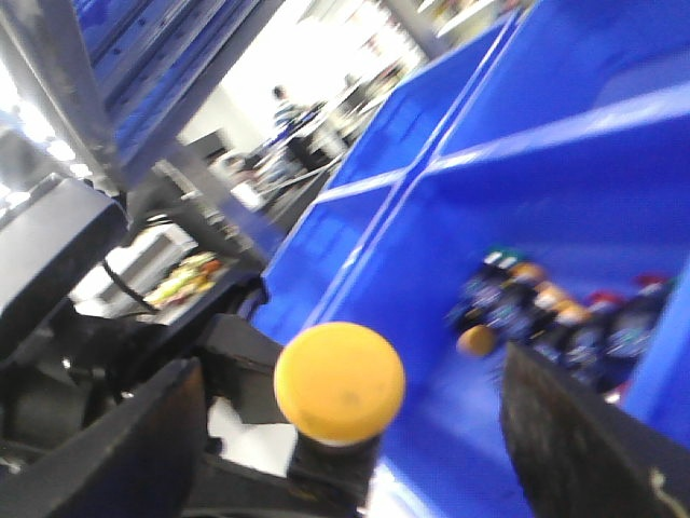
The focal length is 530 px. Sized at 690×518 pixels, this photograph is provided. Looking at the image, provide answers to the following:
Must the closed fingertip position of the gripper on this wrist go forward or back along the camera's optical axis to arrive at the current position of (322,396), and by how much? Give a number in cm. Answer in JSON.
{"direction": "forward", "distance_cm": 3.4}

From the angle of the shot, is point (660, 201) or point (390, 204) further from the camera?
point (390, 204)

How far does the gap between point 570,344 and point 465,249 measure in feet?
0.76

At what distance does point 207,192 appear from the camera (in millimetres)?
1099

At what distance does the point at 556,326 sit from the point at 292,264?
0.67m

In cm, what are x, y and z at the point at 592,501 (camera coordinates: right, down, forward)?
(3.6, 3.8, 8.0)

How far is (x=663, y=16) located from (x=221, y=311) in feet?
2.16

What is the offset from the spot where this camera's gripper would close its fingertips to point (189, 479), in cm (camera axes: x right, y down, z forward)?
(-3.3, 1.4, -1.1)

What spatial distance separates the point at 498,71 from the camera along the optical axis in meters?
0.68

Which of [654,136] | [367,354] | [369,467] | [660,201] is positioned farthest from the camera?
[660,201]

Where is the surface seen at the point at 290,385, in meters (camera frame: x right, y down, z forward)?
(-0.017, 0.040, 0.153)

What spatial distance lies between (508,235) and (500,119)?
151 millimetres

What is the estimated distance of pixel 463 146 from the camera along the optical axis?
67.1 centimetres

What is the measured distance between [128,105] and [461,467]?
0.56m

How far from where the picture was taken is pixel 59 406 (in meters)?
0.19

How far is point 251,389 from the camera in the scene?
190mm

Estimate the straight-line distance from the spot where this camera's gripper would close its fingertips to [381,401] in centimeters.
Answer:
3.8

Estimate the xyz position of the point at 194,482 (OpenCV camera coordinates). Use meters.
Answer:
(-0.031, 0.048, 0.108)

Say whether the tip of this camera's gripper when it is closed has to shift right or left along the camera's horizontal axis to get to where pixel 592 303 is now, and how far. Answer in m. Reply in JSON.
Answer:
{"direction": "right", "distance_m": 0.221}

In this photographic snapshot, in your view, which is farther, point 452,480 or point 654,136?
point 452,480

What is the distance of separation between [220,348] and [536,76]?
64.2 centimetres

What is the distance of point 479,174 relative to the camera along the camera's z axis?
624mm

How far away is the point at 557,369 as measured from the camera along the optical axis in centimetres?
9.9

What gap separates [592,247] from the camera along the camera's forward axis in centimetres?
54.2

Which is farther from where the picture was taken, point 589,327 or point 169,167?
point 169,167

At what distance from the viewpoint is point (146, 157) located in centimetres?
99.8

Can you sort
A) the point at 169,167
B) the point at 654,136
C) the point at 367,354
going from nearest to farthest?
the point at 367,354 < the point at 654,136 < the point at 169,167
